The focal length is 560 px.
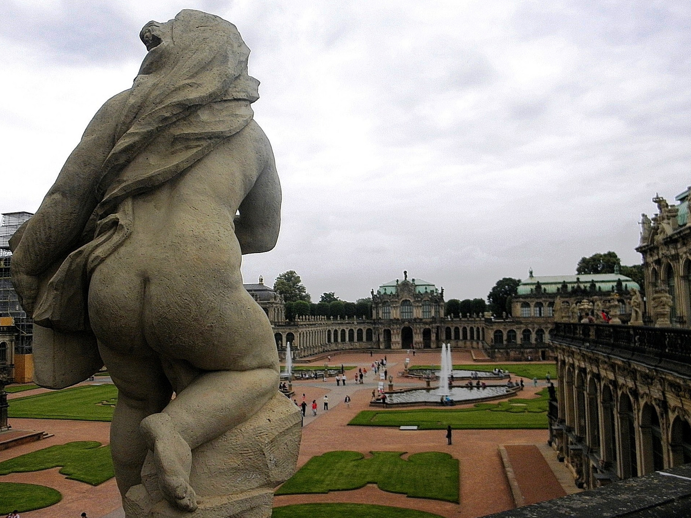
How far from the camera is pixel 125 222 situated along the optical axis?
287cm

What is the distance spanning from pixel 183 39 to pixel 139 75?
0.33 meters

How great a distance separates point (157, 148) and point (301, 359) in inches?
2938

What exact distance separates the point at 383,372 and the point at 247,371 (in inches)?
2219

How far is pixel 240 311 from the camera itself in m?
2.92

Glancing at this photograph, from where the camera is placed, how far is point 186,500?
256cm

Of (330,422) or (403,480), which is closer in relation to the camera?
(403,480)

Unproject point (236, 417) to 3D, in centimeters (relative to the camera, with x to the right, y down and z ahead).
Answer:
(-57, 83, 291)

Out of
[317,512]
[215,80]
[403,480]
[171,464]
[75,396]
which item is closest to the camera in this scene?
[171,464]

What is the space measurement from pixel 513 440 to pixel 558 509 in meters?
28.0

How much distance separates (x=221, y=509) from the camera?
2.72 meters

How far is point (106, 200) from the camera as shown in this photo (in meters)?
2.97

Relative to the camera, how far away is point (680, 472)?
3142 millimetres

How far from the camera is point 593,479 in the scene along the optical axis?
19.5 metres

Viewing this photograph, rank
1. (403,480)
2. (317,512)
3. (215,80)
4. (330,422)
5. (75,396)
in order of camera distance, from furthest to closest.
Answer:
1. (75,396)
2. (330,422)
3. (403,480)
4. (317,512)
5. (215,80)

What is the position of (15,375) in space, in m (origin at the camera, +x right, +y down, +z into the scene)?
(-31.24, 10.99, 52.36)

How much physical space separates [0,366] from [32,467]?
111 feet

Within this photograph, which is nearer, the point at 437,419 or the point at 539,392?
the point at 437,419

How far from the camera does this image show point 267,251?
11.9 ft

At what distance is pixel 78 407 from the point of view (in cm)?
3724

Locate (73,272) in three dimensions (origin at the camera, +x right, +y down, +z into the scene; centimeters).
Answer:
(-144, 7, 295)

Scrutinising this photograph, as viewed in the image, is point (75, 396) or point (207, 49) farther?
point (75, 396)

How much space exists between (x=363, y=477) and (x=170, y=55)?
67.3 ft
